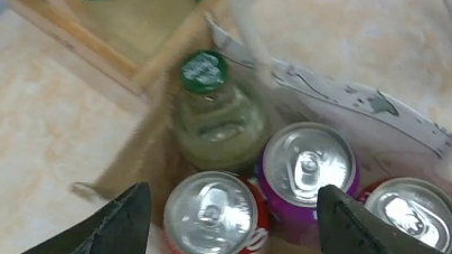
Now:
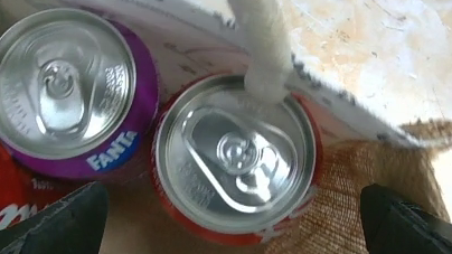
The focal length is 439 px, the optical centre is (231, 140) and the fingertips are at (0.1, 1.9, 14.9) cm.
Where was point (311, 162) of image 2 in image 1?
out of view
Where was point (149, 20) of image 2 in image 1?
[368, 130]
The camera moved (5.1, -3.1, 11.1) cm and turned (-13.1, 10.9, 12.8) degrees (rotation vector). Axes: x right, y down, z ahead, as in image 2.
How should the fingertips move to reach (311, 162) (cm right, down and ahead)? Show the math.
Match in image 1: out of view, so can't triangulate
Depth ~ 14.8 cm
Right of the camera = (x - centre x) * depth / focal length = (311 - 231) * 14.8 / 439 = 2.7 cm
Down from the camera = (y - centre y) * depth / focal length = (162 - 140) * 14.8 / 439 = 0.7 cm
From the fingertips = (right, down, depth) - fingertips = (2.7, 0.7, 14.8) - (0.1, 1.9, 14.9) = (2.6, -1.2, -0.1) cm
Would closing now pinch that exact spot? maybe
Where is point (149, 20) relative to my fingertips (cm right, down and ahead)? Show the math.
Match in image 1: (368, 130)
Lens distortion: small
With the camera's turn undone = (368, 130) rotated by (13.1, -10.9, -12.8) degrees = (267, 9)
Disparity in x = 267 - 149 = 118 px
Pixels from centre = 267 - 231 = 36 px
Depth = (focal length * move right - pixels from centre * move ahead) / disparity = (439 * 5.1 - 36 * 11.1) / 118 = (2238.9 - 399.6) / 118 = 1839.3 / 118 = 15.6 cm
Right of the camera = (x - centre x) * depth / focal length = (149 - 231) * 15.6 / 439 = -2.9 cm
Down from the camera = (y - centre y) * depth / focal length = (20 - 140) * 15.6 / 439 = -4.3 cm
From the fingertips = (right, down, depth) - fingertips = (-2.9, -4.3, 15.6) - (0.1, 1.9, 14.9) = (-3.0, -6.2, 0.7) cm
Would closing now pinch that exact spot? no
